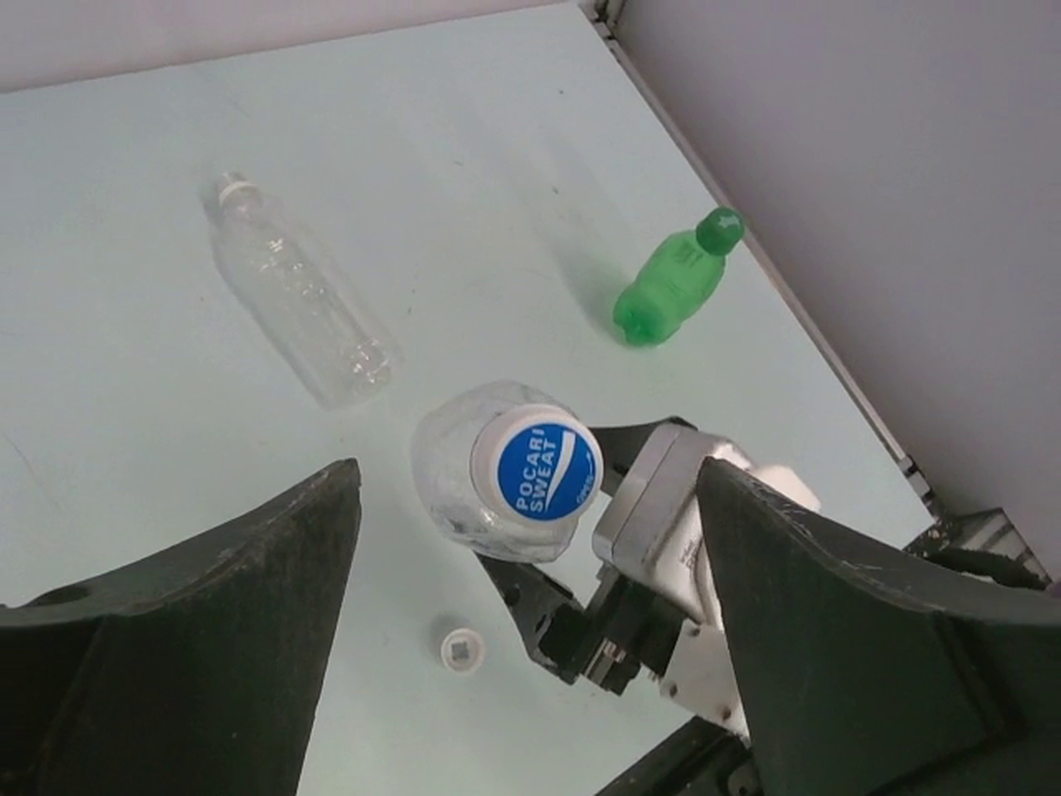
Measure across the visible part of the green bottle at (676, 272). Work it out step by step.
Real size: about 5.9 cm
Edge pixels: (653, 252), (707, 299)
Apparent size = sqrt((707 - 653)^2 + (299 - 252)^2) = 72 px
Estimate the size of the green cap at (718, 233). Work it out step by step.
Real size: about 3.3 cm
Edge pixels: (704, 248), (738, 214)
Apparent size = sqrt((738 - 704)^2 + (248 - 214)^2) = 48 px
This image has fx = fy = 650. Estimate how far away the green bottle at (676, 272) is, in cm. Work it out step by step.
Depth = focal length * real size / apparent size = 650 * 5.9 / 72 = 53.3 cm
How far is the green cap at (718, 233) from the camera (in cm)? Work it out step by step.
Depth = focal length * real size / apparent size = 650 * 3.3 / 48 = 44.7 cm
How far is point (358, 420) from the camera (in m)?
0.507
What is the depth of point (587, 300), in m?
0.609
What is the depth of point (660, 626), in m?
0.164
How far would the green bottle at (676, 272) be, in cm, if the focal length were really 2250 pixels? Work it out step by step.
Depth = focal length * real size / apparent size = 2250 * 5.9 / 72 = 184.4 cm
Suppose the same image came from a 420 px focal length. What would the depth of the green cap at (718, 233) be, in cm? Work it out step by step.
Depth = focal length * real size / apparent size = 420 * 3.3 / 48 = 28.9 cm
